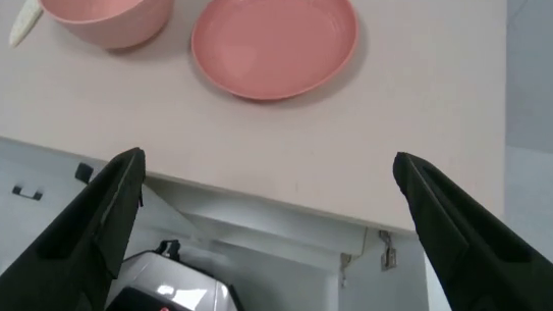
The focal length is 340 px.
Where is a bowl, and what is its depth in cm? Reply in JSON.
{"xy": [107, 26], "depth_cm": 32.9}
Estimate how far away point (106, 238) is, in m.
0.091
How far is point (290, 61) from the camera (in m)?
0.370
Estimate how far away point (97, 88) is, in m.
0.381
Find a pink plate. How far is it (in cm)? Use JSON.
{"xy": [274, 36], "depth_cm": 38.5}
